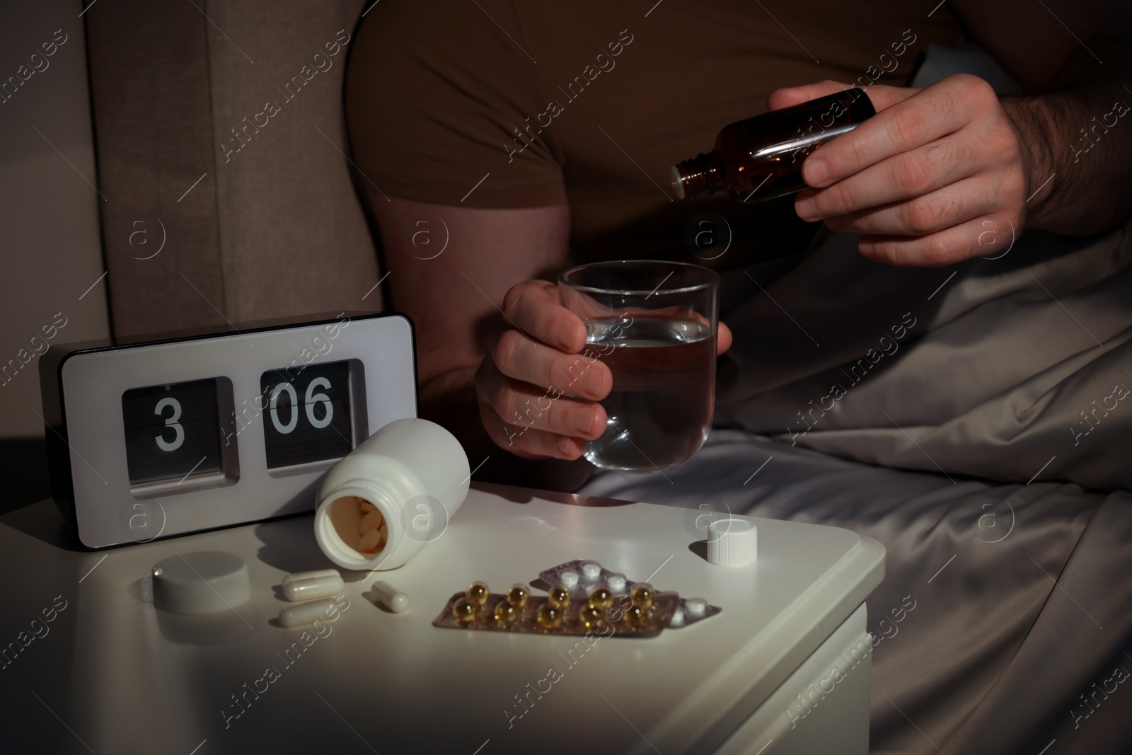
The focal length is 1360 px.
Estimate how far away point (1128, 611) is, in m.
0.669
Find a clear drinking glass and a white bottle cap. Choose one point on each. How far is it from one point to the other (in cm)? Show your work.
Clear drinking glass: at (649, 358), depth ≈ 59.3 cm
White bottle cap: at (201, 582), depth ≈ 55.8 cm
Difference across the image ≈ 20.8 cm
Depth difference = 59.3 - 55.8 = 3.5 cm
Straight-line distance = sqrt(difference across the image^2 + depth difference^2) = sqrt(20.8^2 + 3.5^2) = 21.1 cm
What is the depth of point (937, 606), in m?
0.721
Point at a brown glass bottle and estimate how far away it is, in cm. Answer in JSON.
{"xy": [770, 148], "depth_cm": 61.1}
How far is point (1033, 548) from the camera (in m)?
0.711
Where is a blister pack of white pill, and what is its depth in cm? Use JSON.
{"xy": [620, 588], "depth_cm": 55.8}
